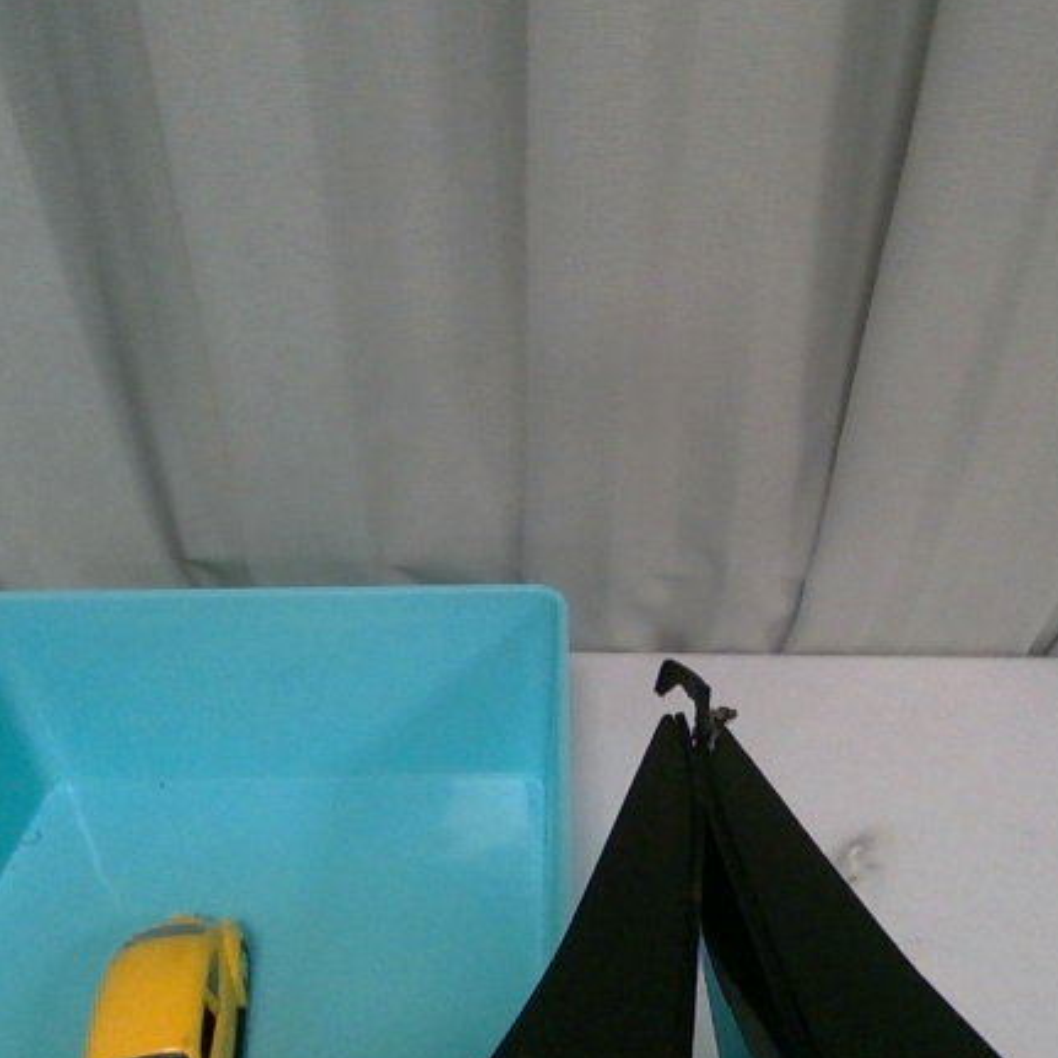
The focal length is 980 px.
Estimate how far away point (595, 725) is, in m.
0.473
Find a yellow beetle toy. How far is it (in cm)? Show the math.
Pixel: (165, 1007)
Endpoints: (96, 1002), (249, 1002)
Apparent size = 249 - 96 = 153 px
Real size ≈ 5.2 cm
Depth = focal length · real size / apparent size = 980 · 5.2 / 153 = 33.3 cm
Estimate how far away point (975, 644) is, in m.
0.508
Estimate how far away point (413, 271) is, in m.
0.372
